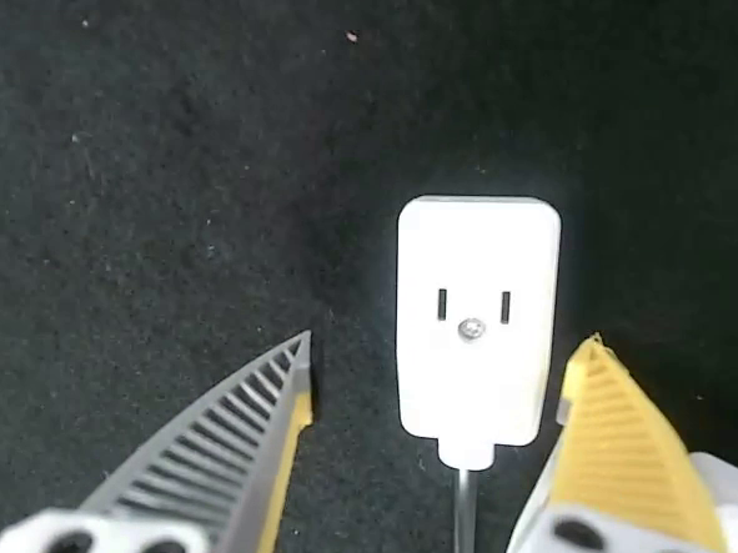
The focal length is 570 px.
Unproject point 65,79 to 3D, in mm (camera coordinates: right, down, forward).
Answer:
(-74, -48, 135)

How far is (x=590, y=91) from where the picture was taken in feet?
0.396

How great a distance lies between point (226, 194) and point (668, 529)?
0.108m

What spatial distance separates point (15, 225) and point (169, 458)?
0.093 metres

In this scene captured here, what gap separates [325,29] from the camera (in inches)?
4.90

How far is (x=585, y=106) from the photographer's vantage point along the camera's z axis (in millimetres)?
121

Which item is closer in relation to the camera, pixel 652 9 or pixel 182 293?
pixel 652 9

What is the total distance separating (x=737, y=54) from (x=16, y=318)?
7.16 inches

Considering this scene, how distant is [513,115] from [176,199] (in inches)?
3.21

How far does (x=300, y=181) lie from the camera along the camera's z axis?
13.3 cm

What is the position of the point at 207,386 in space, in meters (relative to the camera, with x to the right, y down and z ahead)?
(-0.042, 0.029, 0.149)

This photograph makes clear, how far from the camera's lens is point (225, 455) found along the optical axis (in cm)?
9.1

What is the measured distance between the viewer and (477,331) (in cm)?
11.5

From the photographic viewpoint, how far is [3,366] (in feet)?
0.510

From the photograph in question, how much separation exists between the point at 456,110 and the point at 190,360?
9.1cm

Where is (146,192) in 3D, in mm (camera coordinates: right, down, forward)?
(-55, -21, 139)

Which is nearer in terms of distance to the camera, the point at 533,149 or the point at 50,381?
the point at 533,149

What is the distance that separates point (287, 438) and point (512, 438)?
47 millimetres

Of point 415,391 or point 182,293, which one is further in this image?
point 182,293

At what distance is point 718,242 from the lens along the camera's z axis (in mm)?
124

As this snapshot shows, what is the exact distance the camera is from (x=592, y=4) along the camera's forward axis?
117 millimetres
